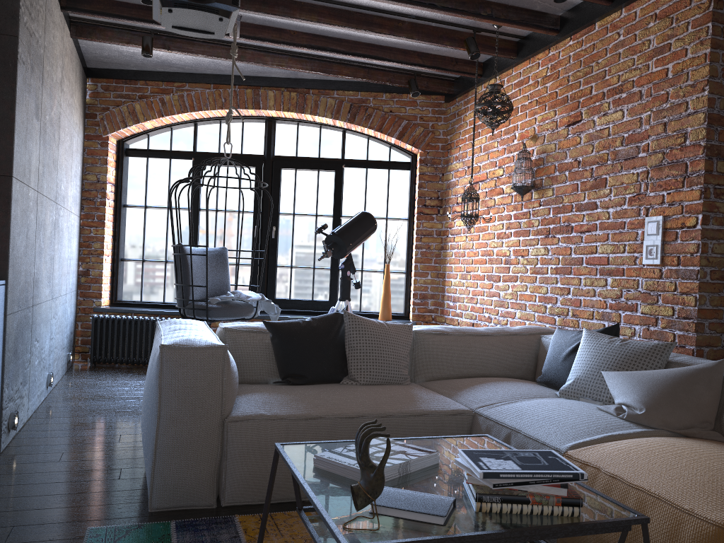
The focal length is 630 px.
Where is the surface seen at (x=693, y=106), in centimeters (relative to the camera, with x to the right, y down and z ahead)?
(167, -85, 315)

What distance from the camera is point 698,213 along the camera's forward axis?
122 inches

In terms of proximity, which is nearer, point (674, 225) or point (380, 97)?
point (674, 225)

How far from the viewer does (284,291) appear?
43.6 metres

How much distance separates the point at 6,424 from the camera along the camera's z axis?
3.13 meters

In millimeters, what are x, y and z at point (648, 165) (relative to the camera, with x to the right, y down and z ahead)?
(1564, -603, 3420)

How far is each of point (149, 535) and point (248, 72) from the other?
4482 millimetres

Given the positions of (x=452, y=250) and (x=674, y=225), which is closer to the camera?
(x=674, y=225)

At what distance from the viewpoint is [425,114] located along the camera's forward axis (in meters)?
5.87

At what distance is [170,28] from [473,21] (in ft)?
6.98

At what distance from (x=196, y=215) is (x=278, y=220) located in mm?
790

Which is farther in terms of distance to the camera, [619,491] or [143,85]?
[143,85]

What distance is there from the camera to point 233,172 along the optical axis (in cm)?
4299

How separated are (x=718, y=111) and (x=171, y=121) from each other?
4.62 meters

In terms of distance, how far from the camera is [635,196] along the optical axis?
3.51 m

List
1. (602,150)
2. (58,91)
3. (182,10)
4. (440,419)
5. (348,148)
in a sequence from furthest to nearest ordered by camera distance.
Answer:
(348,148) → (58,91) → (602,150) → (182,10) → (440,419)

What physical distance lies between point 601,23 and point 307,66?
236 cm

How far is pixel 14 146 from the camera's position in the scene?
9.92 feet

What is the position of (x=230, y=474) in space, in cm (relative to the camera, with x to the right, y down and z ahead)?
(-52, 79, 248)

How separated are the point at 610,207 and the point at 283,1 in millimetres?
2453

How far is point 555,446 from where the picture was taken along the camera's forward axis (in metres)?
2.28

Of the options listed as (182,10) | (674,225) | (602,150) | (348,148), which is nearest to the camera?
(182,10)

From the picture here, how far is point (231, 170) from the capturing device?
4296 cm
